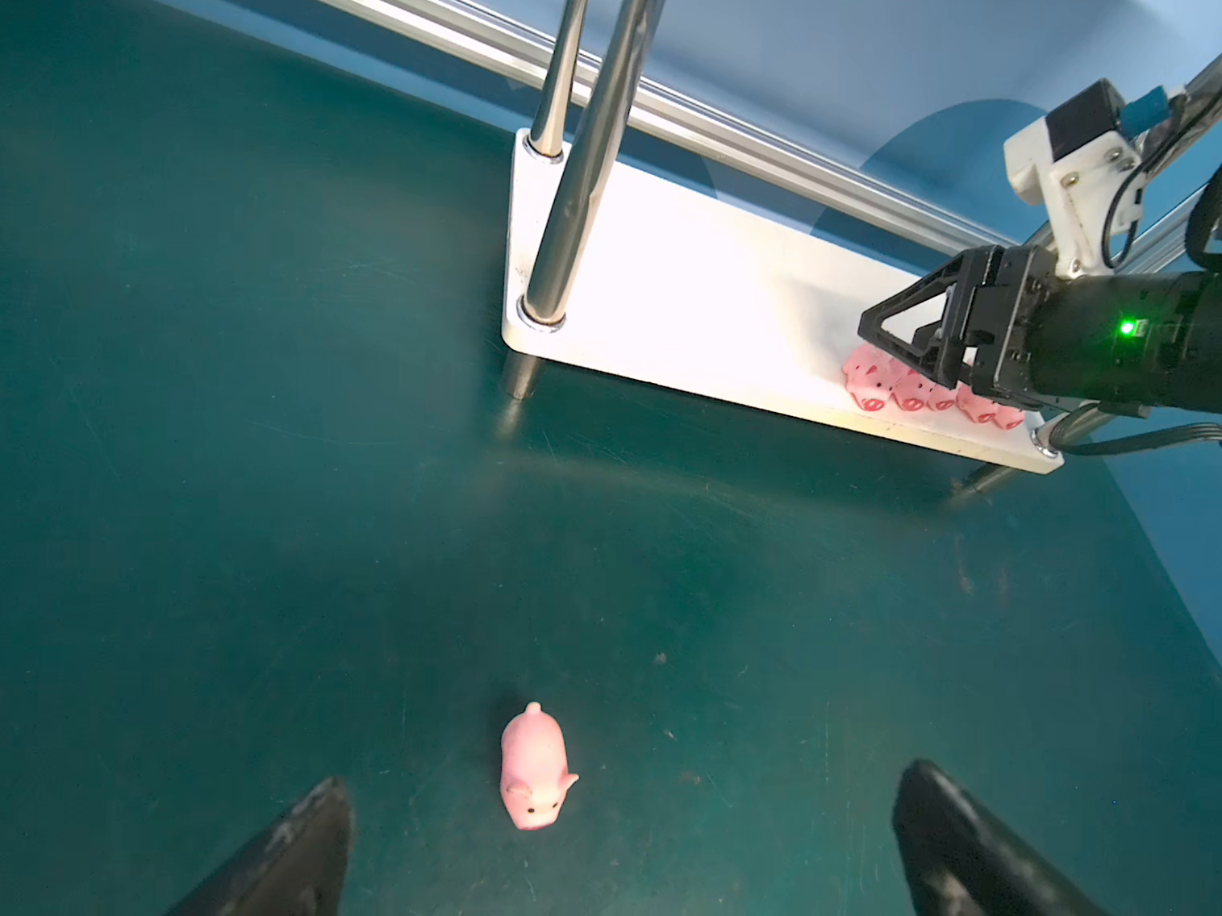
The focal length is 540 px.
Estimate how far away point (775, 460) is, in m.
0.43
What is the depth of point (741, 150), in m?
0.50
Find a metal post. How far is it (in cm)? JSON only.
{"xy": [585, 175], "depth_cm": 24.2}
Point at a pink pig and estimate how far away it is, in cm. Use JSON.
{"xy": [537, 780], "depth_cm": 24.3}
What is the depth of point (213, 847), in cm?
21.1
